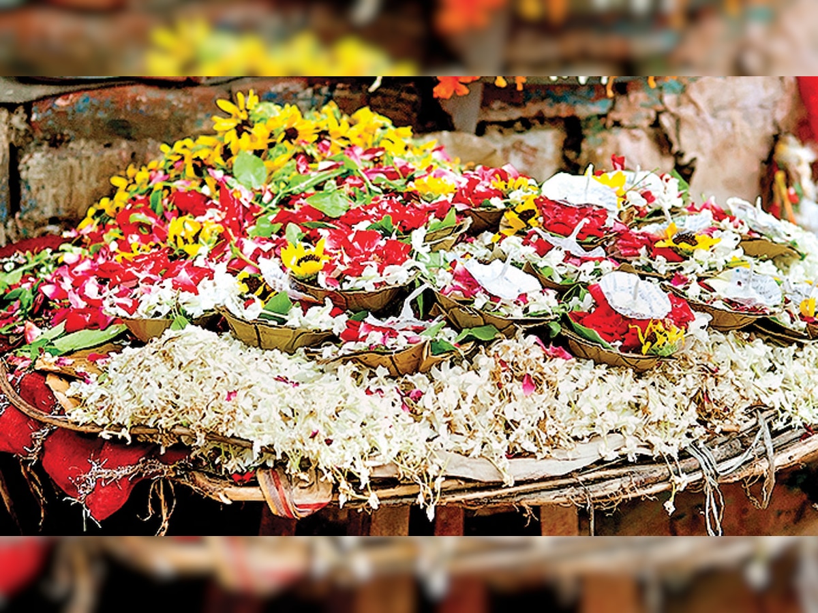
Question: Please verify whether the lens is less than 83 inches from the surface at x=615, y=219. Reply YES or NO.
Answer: YES

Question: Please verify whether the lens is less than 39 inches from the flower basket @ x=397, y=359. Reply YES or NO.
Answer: NO

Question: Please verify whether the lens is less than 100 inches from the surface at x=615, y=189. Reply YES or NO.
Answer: YES

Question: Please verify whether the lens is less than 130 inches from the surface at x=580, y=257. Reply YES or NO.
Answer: YES

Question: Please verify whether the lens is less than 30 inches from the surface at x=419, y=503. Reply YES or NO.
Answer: NO

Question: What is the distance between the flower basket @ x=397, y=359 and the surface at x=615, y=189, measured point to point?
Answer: Approximately 49.5 centimeters

